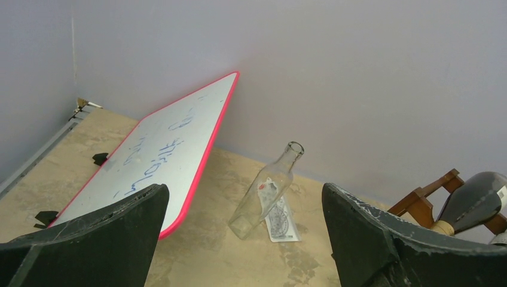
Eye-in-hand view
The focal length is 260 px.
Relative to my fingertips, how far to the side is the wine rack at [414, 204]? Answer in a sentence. The lateral move that lines the hand up with the wine rack at [414, 204] is 11.4 in to the right.
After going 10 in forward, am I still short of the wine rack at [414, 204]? nope
